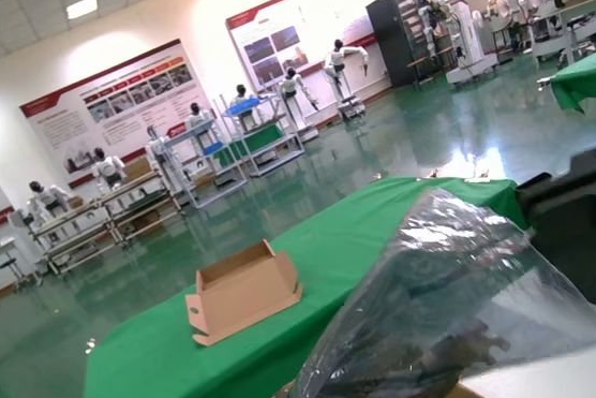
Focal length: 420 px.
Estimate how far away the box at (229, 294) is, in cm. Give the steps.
Real size ≈ 29.4 cm
Opposite edges: (188, 315), (292, 264)
Apparent size = √((292 - 188)² + (315 - 264)²) = 116 px
Depth = focal length × real size / apparent size = 420 × 29.4 / 116 = 106.4 cm
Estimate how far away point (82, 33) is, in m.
7.296
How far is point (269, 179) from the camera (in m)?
6.653
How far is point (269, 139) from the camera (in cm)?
712.2
